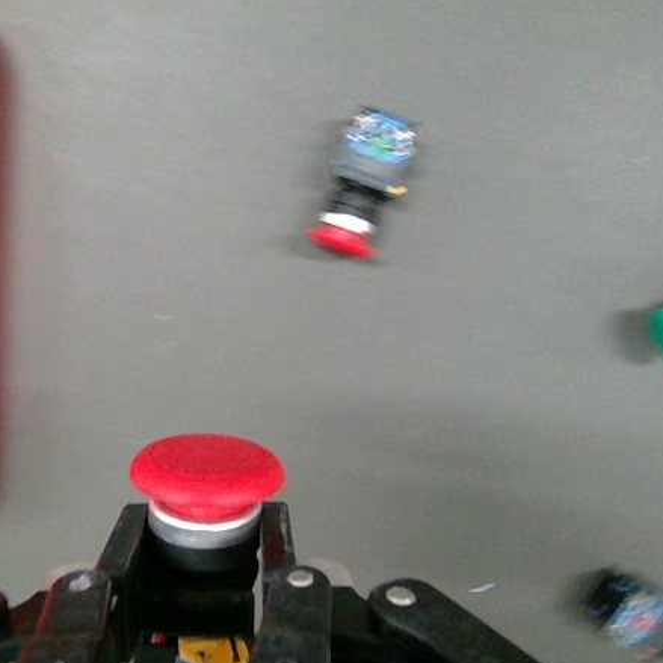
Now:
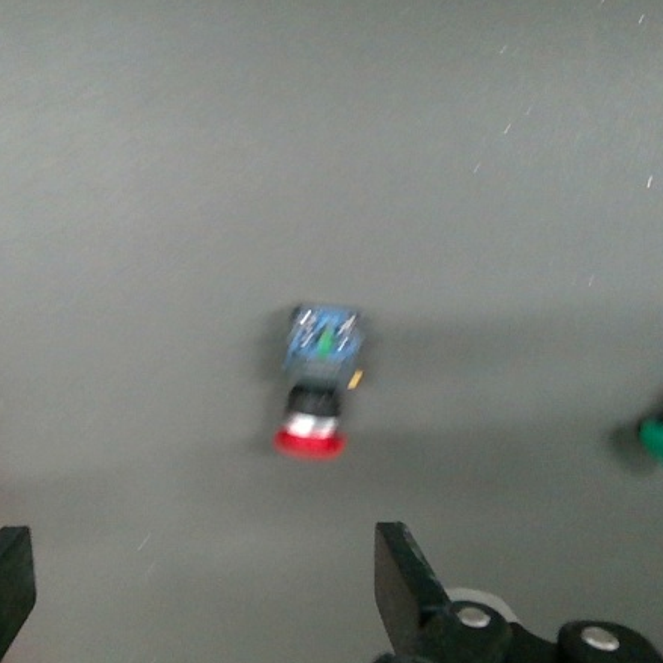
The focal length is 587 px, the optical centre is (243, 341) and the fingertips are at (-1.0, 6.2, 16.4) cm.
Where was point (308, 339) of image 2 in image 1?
[367, 136]
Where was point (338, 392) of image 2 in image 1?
[383, 196]
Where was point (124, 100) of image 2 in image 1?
out of view
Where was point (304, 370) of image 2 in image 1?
[357, 163]
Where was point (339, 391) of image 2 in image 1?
[384, 195]
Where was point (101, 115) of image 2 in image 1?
out of view
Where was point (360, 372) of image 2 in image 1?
[404, 186]
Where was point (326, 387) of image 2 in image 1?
[374, 186]
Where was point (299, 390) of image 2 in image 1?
[348, 184]
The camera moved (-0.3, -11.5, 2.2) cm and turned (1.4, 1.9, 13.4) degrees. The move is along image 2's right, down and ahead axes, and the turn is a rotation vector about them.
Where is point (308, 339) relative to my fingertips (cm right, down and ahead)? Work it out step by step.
Match in image 1: (367, 136)
Lens distortion: small
Without the rotation = (367, 136) rotated by (-1.4, -1.9, -13.4) degrees = (298, 132)
Shift in y = 132 - 339 = -207 px
Pixels from centre = 132 - 341 = -209 px
Depth = (focal length * move down - pixels from centre * move ahead) / shift = (587 * (-11.5) - (-209) * 2.2) / (-207) = (-6750.5 - (-459.8)) / (-207) = -6290.7 / (-207) = 30.4 cm
Right of the camera = (x - centre x) * depth / focal length = (308 - 243) * 30.4 / 587 = 3.4 cm
Down from the camera = (y - centre y) * depth / focal length = (339 - 341) * 30.4 / 587 = -0.1 cm
Offset = (right, down, depth) - fingertips = (3.4, -0.1, 30.4) - (-1.0, 6.2, 16.4) = (4.4, -6.3, 14.0) cm
Between the fingers? no
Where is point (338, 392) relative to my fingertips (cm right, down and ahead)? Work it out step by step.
Match in image 1: (383, 196)
Lens distortion: small
Without the rotation = (383, 196) rotated by (-1.4, -1.9, -13.4) degrees = (327, 186)
Shift in y = 186 - 392 = -206 px
Pixels from centre = 186 - 341 = -155 px
Depth = (focal length * move down - pixels from centre * move ahead) / shift = (587 * (-11.5) - (-155) * 2.2) / (-206) = (-6750.5 - (-341)) / (-206) = -6409.5 / (-206) = 31.1 cm
Right of the camera = (x - centre x) * depth / focal length = (338 - 243) * 31.1 / 587 = 5.0 cm
Down from the camera = (y - centre y) * depth / focal length = (392 - 341) * 31.1 / 587 = 2.7 cm
Offset = (right, down, depth) - fingertips = (5.0, 2.7, 31.1) - (-1.0, 6.2, 16.4) = (6.0, -3.5, 14.7) cm
Between the fingers? no
